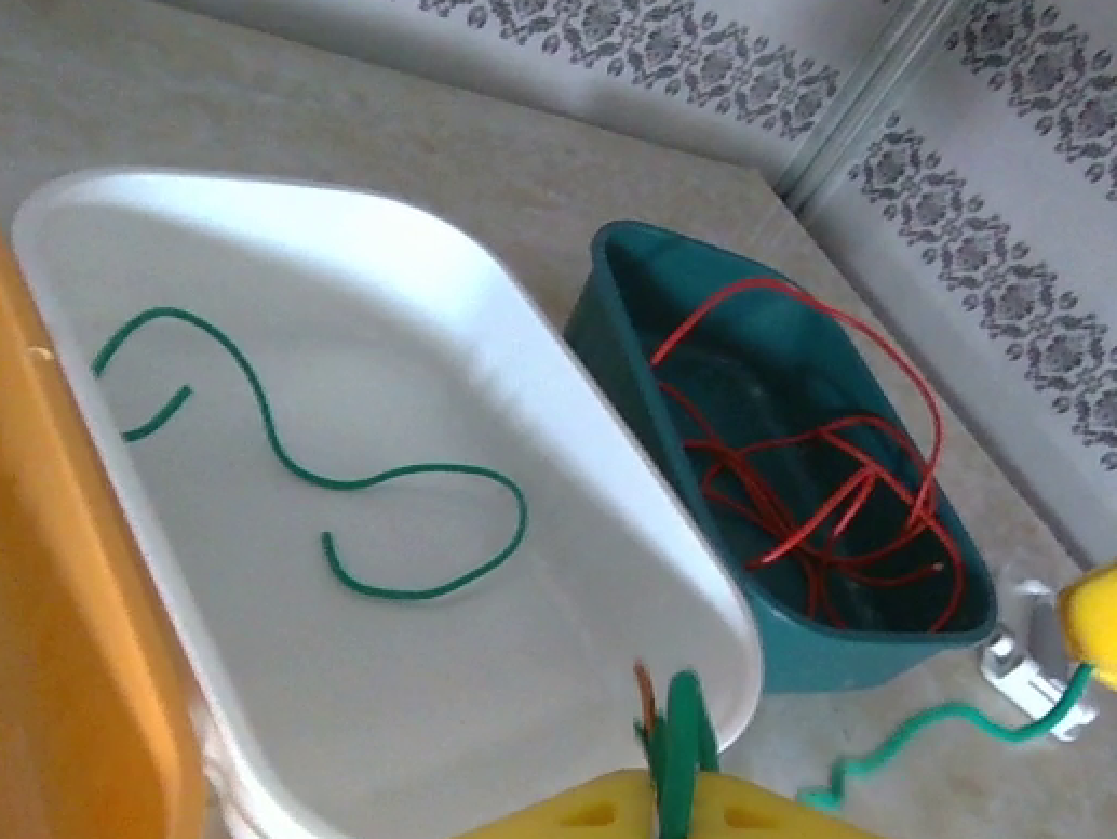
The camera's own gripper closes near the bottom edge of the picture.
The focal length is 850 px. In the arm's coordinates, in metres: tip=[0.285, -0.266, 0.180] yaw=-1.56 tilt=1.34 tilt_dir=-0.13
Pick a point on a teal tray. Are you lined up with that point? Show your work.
Teal tray: at (850, 656)
Where the gripper would land if it went straight down: (669, 817)
Gap right in the image ≈ 0.142 m
Gap up in the image ≈ 0.150 m
Image right, in the arm's axes = (cos(yaw), sin(yaw)) = (cos(-1.56), sin(-1.56)) = (0.011, -1.000)
Image up, in the arm's axes = (-sin(yaw), cos(yaw)) = (1.000, 0.011)
Move = gap right * image right + gap up * image up = 0.142 * (0.011, -1.000) + 0.150 * (1.000, 0.011) = (0.152, -0.140) m
Goal = tip + move = (0.285, -0.266) + (0.152, -0.140) = (0.437, -0.406) m
Distance to move = sqrt(0.152^2 + (-0.140)^2) = 0.207 m
Lined up (within 0.02 m)? 0.207 >= 0.02, so no
